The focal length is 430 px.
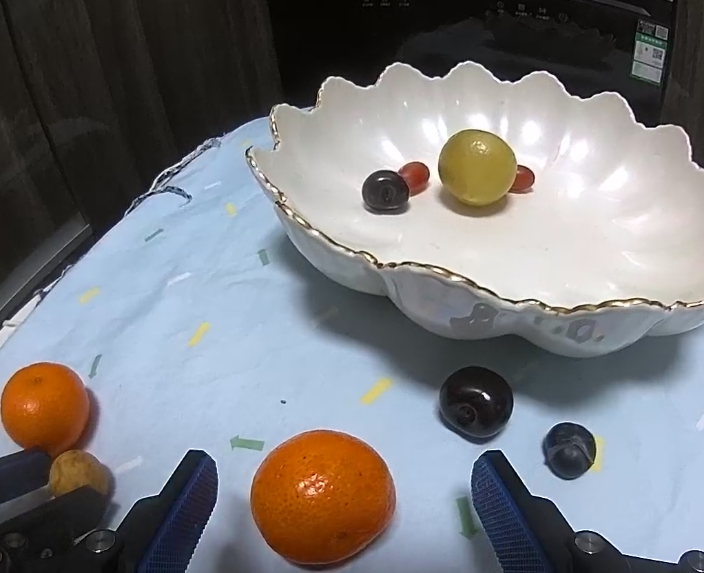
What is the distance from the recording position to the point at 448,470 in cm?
13.9

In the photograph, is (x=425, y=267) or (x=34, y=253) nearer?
(x=425, y=267)

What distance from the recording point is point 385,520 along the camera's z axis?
0.364 feet

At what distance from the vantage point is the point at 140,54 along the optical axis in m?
0.440

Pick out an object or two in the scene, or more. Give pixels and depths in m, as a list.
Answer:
- pale blue tablecloth [215, 305]: 0.213 m
- dark cherry [384, 191]: 0.242 m
- yellow-green round fruit [476, 168]: 0.226 m
- blueberry [569, 450]: 0.129 m

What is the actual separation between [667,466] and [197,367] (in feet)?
0.691

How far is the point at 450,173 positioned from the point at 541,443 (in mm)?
156

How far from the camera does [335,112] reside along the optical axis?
0.894ft

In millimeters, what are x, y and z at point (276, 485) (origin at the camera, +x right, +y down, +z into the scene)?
(-21, 54, 107)

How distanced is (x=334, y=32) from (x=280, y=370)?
1.851ft

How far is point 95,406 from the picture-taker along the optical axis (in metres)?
0.169

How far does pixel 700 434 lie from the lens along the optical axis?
0.130m

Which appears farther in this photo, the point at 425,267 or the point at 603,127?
the point at 603,127

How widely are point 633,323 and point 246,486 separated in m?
0.144

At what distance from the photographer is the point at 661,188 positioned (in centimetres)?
22.0

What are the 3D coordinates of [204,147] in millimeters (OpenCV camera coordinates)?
(-137, -133, 369)

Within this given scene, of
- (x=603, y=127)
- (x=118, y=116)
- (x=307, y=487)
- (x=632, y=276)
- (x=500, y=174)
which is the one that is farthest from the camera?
(x=118, y=116)

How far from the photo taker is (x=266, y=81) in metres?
0.655
